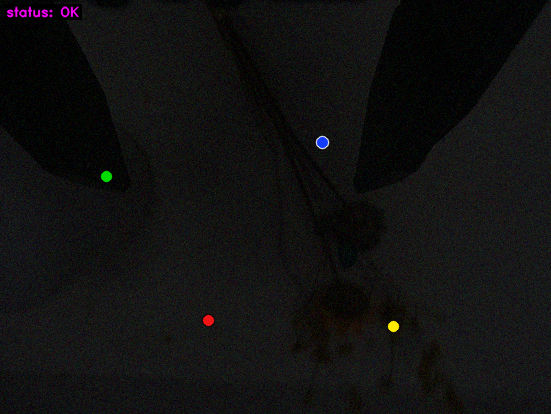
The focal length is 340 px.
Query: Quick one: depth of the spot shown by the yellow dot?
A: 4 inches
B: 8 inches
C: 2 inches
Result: B
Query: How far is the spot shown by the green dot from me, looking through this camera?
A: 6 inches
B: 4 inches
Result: B
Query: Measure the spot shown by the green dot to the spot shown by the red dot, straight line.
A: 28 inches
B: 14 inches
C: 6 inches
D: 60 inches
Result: C
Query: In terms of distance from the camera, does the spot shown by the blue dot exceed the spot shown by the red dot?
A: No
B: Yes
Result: A
